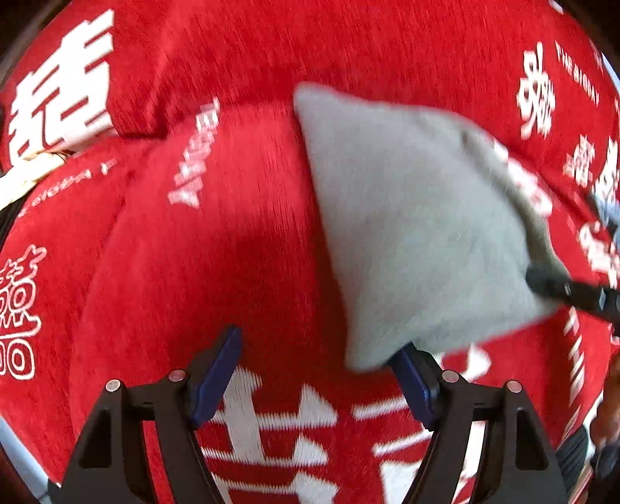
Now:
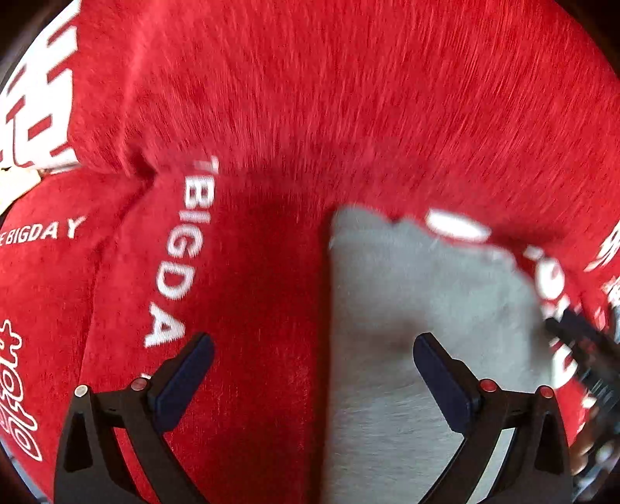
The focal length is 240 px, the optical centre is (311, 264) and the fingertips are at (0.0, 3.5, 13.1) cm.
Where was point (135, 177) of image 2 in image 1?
[154, 131]
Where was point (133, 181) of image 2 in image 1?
[151, 139]
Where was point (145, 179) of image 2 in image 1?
[161, 134]
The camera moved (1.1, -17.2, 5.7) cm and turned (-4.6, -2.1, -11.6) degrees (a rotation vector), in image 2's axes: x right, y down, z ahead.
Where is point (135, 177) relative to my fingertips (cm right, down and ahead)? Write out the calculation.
Same point in image 1: (154, 131)
Lens distortion: too large to triangulate
Depth by eye ≈ 20.2 cm
Right of the camera ≈ -19.7 cm
Down from the camera ≈ -9.7 cm
From the fingertips = (right, down, depth) − fingertips = (-19.7, -9.7, 20.2) − (0.0, 3.5, 13.1) = (-19.7, -13.2, 7.1) cm
If I closed now, would that point be between the fingertips? no
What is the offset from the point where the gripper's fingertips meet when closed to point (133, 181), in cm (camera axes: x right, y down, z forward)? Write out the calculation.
Same point in image 1: (151, 139)
Lens distortion: too large to triangulate
Depth by eye ≈ 21.3 cm
Right of the camera ≈ -20.9 cm
Down from the camera ≈ -9.7 cm
From the fingertips = (right, down, depth) − fingertips = (-20.9, -9.7, 21.3) − (0.0, 3.5, 13.1) = (-20.9, -13.2, 8.2) cm
If I closed now, would that point be between the fingertips? no
